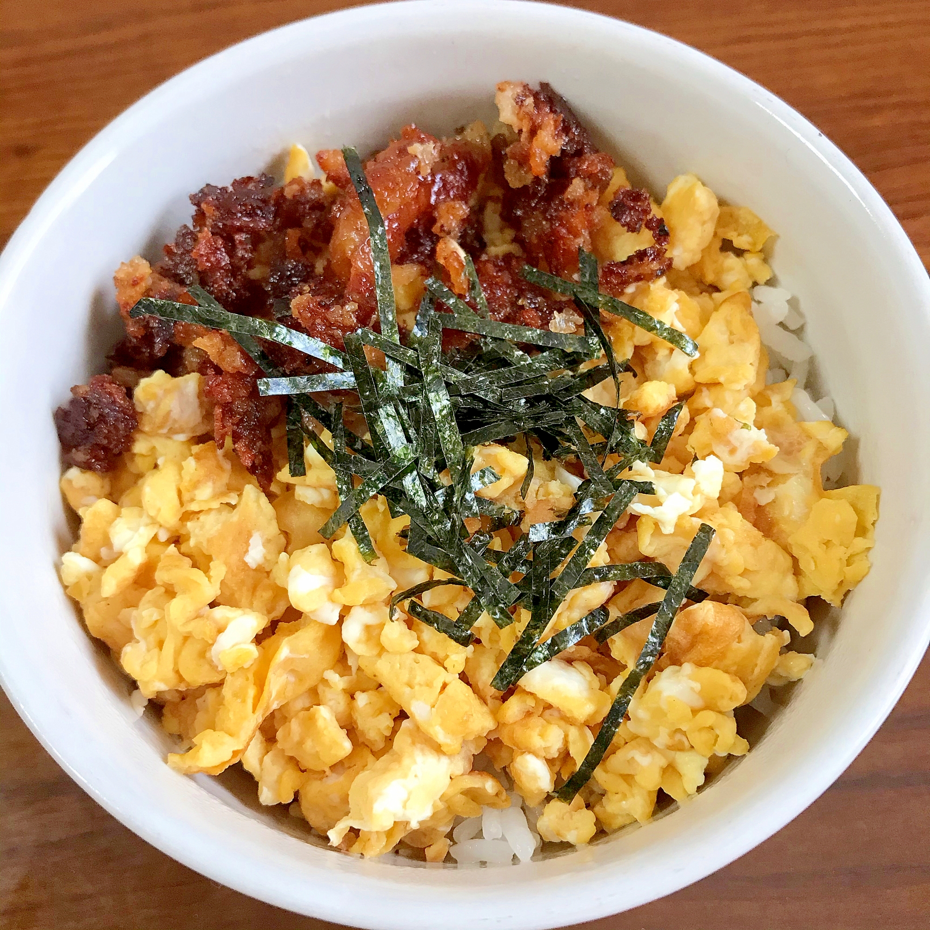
The range from the camera to the scrambled egg is 5.9 in.
The dark green seaweed strip @ (640, 663) sits 5.9 in from the camera.
Measured from the camera, the crispy fried topping @ (96, 424) is 6.3 in away.
From pixel (634, 140) to the scrambled egg @ (428, 696) it is 3.5 in.
The Euclidean distance from the dark green seaweed strip @ (640, 663) to the crispy fried topping @ (96, 424) measures 3.4 in.
Pixel (549, 746) and pixel (635, 475) sit about 1.6 in from each other.
The photo places pixel (409, 211) at a depth of 6.4 in.
